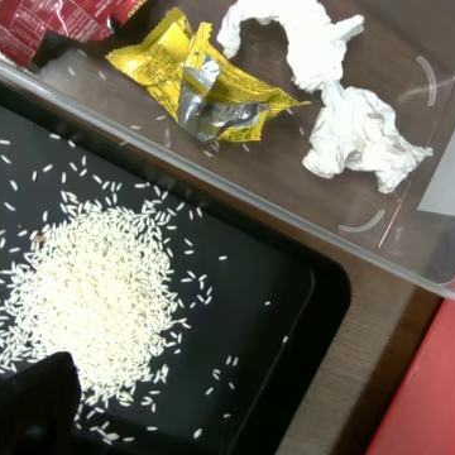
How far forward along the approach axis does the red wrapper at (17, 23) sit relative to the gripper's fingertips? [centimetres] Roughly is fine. 17 cm.
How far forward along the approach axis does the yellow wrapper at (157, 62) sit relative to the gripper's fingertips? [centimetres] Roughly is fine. 19 cm.
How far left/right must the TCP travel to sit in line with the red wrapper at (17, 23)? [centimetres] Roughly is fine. Left 14 cm.
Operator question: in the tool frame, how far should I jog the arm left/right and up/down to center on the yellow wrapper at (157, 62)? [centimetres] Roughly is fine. Left 7 cm, up 5 cm.
